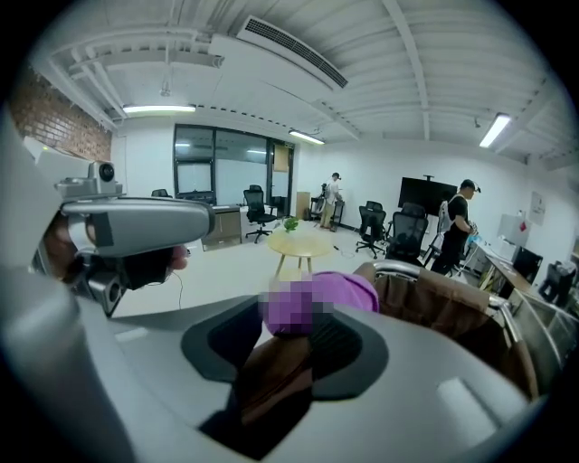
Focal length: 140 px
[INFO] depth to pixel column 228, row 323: 2.5 in
